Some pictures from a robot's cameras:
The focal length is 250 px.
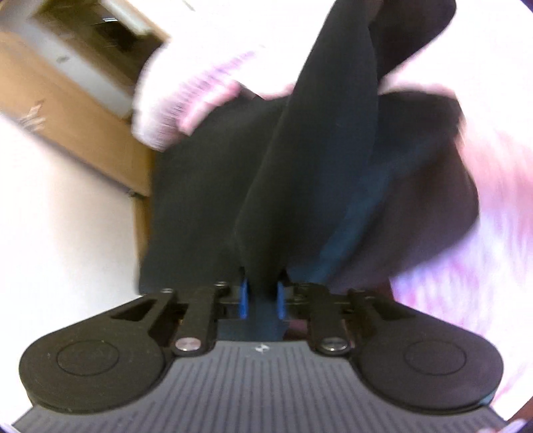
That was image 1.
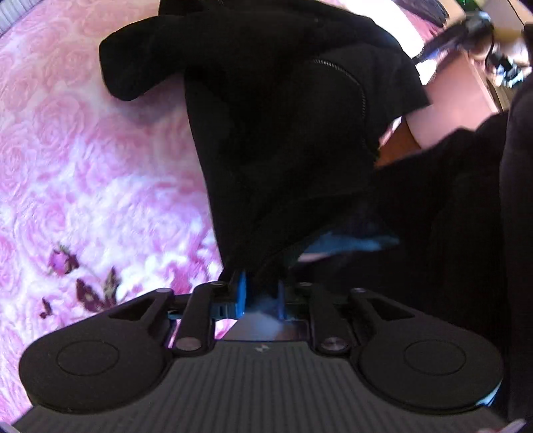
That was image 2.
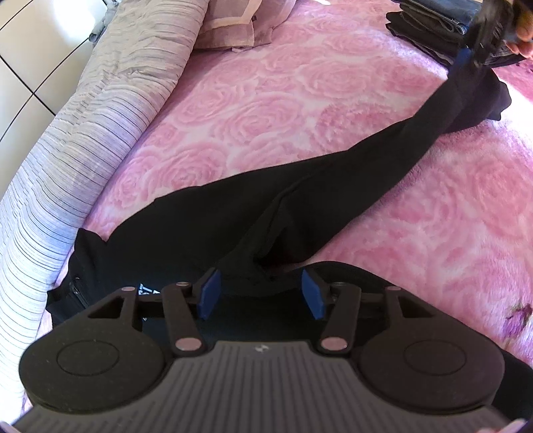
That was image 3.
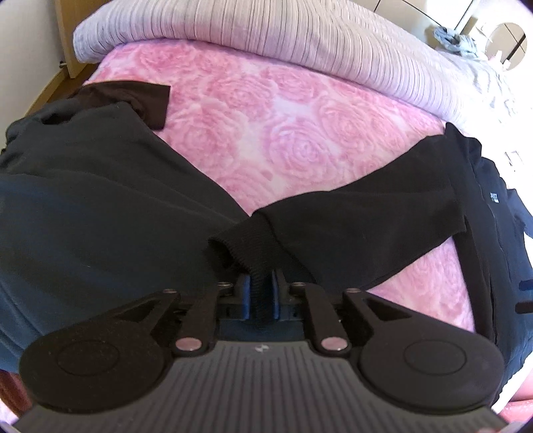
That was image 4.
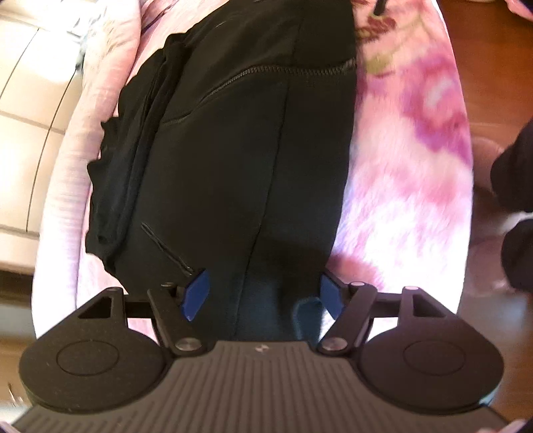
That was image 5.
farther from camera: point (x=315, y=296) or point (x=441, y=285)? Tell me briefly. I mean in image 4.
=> Farther: point (x=441, y=285)
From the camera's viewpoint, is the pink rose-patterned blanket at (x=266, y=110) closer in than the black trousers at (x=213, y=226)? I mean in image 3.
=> no
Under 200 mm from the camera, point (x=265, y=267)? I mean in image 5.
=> yes
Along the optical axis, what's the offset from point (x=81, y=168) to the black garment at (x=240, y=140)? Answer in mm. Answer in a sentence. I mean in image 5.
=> Depth difference is -435 mm.
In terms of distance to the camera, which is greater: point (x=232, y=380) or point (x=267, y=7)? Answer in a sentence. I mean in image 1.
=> That would be point (x=267, y=7).
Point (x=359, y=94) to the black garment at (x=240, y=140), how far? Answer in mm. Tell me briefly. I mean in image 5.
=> Just about 94 mm.
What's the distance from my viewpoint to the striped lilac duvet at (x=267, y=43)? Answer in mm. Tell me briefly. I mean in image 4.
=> 418 mm, roughly.
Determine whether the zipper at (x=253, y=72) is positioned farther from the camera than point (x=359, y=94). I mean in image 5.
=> yes
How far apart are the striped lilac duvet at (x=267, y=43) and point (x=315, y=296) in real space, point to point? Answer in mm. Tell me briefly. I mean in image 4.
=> roughly 506 mm
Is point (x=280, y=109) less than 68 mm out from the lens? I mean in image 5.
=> no
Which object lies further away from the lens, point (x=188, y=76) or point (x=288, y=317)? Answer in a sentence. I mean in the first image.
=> Point (x=188, y=76) is more distant.
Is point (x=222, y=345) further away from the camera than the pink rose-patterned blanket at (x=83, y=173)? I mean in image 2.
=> no
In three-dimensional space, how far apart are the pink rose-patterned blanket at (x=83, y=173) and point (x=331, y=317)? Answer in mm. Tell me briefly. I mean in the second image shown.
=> Around 303 mm.
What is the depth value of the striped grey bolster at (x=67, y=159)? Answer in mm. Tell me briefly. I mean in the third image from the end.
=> 335 mm.
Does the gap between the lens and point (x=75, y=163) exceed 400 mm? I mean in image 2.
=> no
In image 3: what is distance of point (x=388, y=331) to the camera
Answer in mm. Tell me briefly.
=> 63 mm from the camera.
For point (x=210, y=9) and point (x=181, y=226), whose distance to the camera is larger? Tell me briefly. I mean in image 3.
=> point (x=210, y=9)
